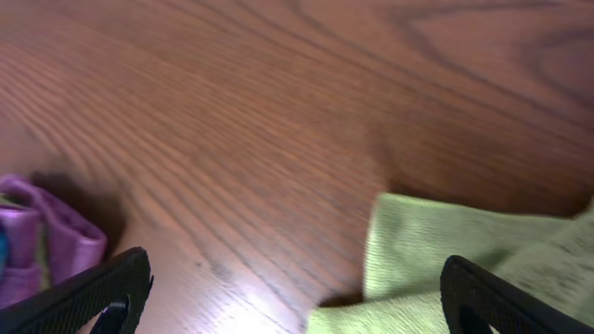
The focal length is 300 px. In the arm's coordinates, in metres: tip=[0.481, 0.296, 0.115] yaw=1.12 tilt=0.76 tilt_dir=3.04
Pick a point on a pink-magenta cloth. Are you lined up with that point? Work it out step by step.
Pink-magenta cloth: at (77, 240)
Going straight down, the gripper lands at: (349, 262)
Error right in the image ~ -0.220 m
Error up in the image ~ 0.014 m
Image right, in the arm's axes = (cos(yaw), sin(yaw)) = (cos(1.12), sin(1.12)) = (0.436, 0.900)
Image up, in the arm's axes = (-sin(yaw), cos(yaw)) = (-0.900, 0.436)
Move = error right * image right + error up * image up = -0.220 * (0.436, 0.900) + 0.014 * (-0.900, 0.436) = (-0.109, -0.192) m
New position = tip + move = (0.481, 0.296) + (-0.109, -0.192) = (0.372, 0.104) m
Distance to move = sqrt((-0.109)**2 + (-0.192)**2) = 0.221 m
Lined up (within 0.02 m)? 0.221 >= 0.02, so no
